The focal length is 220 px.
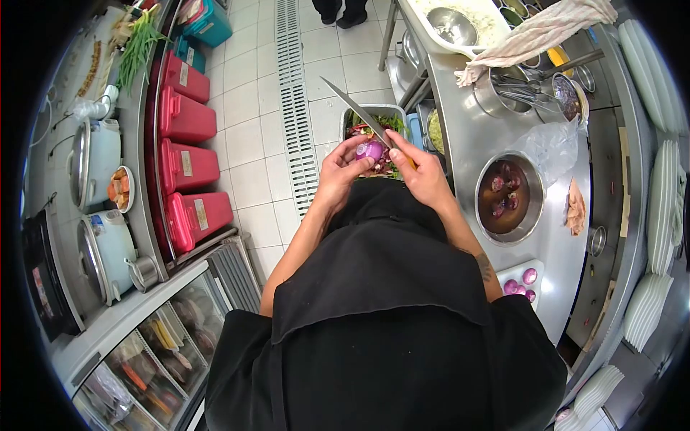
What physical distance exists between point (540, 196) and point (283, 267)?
65.1cm

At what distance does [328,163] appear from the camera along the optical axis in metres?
0.375

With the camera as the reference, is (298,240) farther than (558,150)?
No

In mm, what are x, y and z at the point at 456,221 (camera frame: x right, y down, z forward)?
(154, 1, 345)

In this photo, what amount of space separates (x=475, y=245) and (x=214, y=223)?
51.96 inches

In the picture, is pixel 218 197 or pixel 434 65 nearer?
pixel 434 65

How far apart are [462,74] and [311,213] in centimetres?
53.1

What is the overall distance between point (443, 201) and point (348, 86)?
4.026 ft

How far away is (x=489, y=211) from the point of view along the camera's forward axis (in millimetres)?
506

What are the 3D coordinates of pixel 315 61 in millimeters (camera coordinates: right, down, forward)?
(-317, -1070, 1186)

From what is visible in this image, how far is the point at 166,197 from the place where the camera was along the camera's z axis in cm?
81.6

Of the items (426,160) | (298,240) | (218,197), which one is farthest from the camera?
(218,197)

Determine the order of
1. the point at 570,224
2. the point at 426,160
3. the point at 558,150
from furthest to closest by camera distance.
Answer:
the point at 570,224
the point at 558,150
the point at 426,160

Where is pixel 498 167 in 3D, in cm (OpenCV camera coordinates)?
(34.9, -13.9, 48.3)

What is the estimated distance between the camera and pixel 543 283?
0.609 metres

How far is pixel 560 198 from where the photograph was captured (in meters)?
0.551

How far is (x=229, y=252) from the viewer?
3.877 feet

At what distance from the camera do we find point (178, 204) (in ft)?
2.774

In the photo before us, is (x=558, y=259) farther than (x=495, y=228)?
Yes

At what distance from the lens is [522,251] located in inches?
23.14

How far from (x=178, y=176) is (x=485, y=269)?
1377mm

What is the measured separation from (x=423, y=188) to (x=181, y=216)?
3.722 ft

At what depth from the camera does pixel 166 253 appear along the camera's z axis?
782 mm
